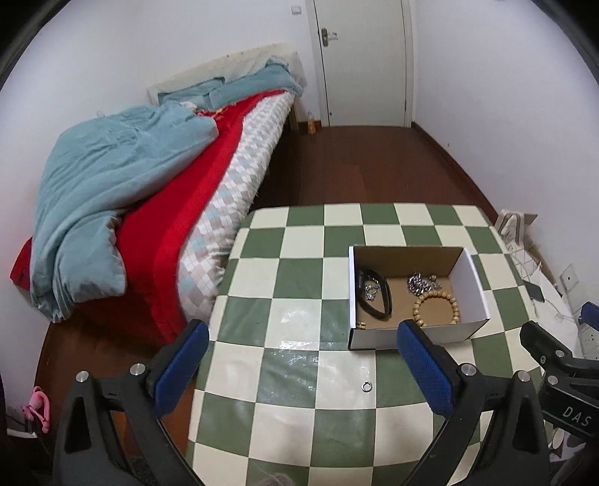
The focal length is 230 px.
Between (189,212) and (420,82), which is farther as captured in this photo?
(420,82)

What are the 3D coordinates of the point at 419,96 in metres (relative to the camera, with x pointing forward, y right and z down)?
(1.530, 1.086, -1.446)

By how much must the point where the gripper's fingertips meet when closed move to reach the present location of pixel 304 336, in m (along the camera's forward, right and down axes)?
(0.167, 0.004, 0.077)

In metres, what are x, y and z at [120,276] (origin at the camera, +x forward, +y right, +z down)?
(0.340, -0.348, 0.044)

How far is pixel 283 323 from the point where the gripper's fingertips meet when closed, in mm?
196

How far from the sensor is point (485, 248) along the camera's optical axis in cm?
34.5

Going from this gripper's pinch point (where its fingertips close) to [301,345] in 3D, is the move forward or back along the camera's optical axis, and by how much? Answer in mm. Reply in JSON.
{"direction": "forward", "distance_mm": 158}

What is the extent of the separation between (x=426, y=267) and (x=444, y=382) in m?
0.29

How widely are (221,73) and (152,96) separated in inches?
32.62

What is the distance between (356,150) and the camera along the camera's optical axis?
159.0 centimetres

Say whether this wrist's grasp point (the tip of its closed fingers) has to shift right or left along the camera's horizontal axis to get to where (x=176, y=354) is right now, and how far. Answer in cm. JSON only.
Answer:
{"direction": "left", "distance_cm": 5.0}

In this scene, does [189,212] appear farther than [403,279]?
Yes

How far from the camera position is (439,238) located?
1.240ft

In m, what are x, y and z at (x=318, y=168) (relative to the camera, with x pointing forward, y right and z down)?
(1.452, 0.110, -0.570)

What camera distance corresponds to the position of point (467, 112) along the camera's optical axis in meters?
0.94

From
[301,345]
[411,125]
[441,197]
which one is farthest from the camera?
[411,125]

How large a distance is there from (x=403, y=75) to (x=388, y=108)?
0.40 metres

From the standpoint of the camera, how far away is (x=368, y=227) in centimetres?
41.7

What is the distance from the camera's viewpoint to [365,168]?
1395mm

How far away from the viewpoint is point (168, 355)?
0.07 m

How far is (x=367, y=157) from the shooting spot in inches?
59.01

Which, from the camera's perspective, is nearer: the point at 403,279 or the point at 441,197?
the point at 403,279

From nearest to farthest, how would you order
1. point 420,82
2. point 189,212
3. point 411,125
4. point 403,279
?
point 403,279, point 189,212, point 420,82, point 411,125

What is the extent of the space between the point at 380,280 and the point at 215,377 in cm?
27.1

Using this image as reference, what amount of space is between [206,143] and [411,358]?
2.710ft

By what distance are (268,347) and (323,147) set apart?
5.557ft

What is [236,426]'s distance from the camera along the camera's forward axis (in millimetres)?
219
